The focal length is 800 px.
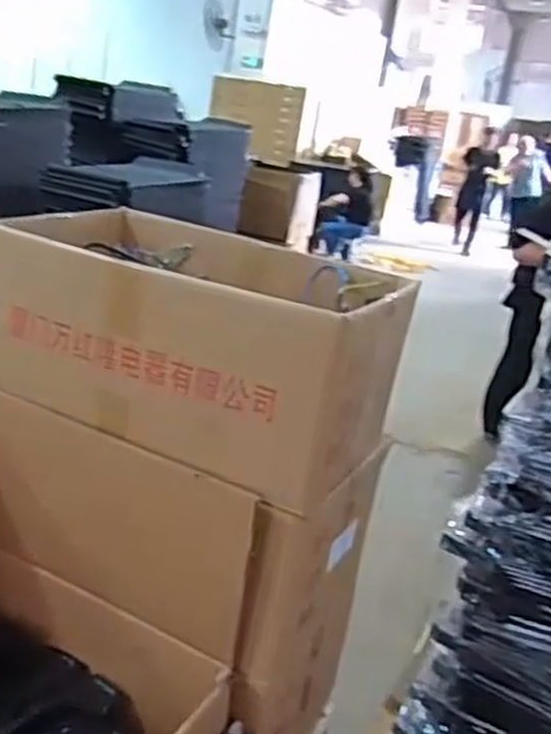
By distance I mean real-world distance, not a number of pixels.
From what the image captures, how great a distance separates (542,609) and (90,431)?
82.4cm

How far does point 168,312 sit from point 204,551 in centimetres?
31.5

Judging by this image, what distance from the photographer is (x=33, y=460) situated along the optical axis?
1.182 metres

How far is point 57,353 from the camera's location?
1.068 meters

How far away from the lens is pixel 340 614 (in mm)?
1257

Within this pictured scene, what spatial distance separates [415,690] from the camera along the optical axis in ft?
5.281

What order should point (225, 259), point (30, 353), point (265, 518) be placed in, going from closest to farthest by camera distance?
point (265, 518), point (30, 353), point (225, 259)

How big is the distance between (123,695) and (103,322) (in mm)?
557

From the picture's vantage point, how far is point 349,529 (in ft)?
3.885

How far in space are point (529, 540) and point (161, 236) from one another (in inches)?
31.33

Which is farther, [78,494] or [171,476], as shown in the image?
[78,494]

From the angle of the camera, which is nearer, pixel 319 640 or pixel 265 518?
pixel 265 518

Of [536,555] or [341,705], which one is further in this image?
[341,705]

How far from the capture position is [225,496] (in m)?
1.000

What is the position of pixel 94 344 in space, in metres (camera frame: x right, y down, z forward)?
(-0.241, -0.030, 1.033)

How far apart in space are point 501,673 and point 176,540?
2.455ft

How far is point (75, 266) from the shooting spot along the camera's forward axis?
1025 millimetres

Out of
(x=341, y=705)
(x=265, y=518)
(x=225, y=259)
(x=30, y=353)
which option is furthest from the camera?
(x=341, y=705)

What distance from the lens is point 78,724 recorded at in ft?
3.427

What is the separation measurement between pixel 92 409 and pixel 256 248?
1.227 ft

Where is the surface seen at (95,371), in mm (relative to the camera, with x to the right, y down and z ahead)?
(-244, 6, 1054)

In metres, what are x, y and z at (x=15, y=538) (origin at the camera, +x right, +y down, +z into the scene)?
(-0.409, 0.270, 1.227)

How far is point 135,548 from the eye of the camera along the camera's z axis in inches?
44.38
